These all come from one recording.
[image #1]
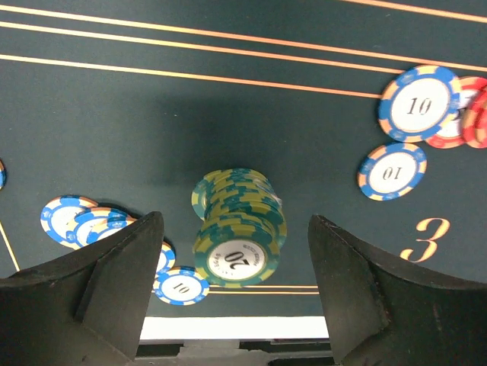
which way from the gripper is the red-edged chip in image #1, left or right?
right

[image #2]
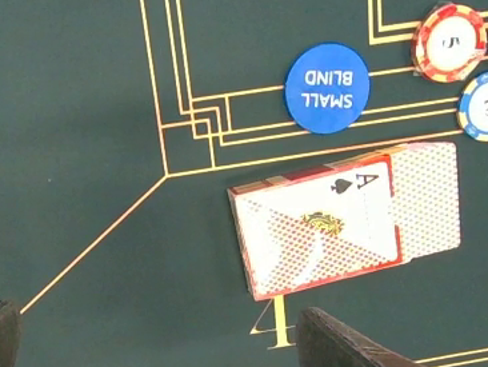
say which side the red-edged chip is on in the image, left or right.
right

